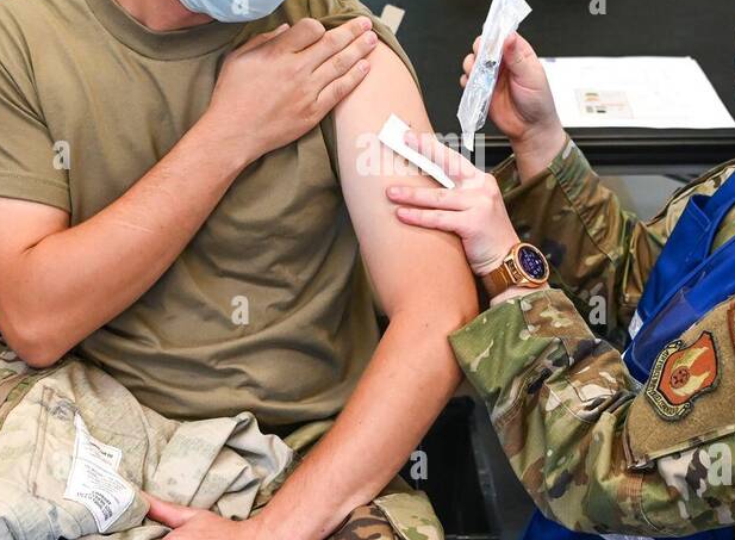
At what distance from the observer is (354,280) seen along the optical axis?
1.62 metres

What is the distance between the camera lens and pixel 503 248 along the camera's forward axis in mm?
1479

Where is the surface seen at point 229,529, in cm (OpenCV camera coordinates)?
(-14, 26, 140)

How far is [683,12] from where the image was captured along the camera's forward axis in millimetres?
2553

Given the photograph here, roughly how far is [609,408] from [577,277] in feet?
1.30

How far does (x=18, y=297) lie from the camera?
4.76 feet

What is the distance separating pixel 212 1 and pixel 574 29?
114 centimetres

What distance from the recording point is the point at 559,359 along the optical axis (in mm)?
1362

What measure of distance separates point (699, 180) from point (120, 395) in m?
0.75

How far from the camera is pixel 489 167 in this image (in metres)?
2.01

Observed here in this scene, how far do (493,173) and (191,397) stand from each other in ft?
1.60

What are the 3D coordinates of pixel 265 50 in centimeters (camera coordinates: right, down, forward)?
(-11, -25, 151)

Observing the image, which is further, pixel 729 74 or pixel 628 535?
pixel 729 74

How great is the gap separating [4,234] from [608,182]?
217 cm

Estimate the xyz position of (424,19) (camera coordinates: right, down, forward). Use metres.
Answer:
(0.11, -0.47, 2.51)

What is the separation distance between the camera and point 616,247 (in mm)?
1690

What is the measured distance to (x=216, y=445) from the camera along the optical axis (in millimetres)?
1454

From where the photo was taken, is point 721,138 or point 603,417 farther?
point 721,138

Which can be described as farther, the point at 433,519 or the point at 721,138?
the point at 721,138

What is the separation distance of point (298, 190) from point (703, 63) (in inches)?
41.0

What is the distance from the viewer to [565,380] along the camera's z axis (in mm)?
1357
